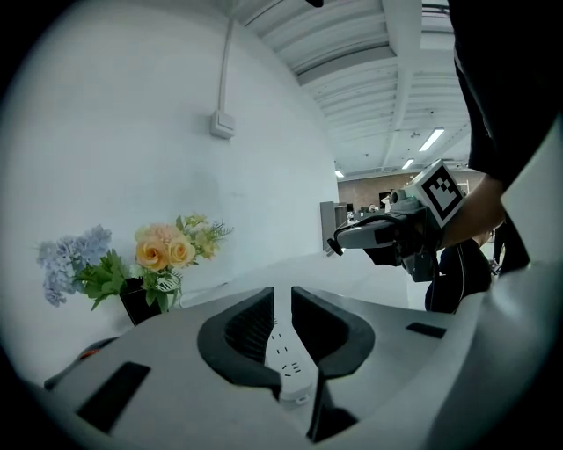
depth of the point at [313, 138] Roughly 1.32 m.
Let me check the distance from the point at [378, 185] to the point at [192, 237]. Close to 5.85 m.
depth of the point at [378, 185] 4.34 m, roughly.
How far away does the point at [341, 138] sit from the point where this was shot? Roughly 2.84 m.
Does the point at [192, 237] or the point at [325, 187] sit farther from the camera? The point at [325, 187] is deeper.
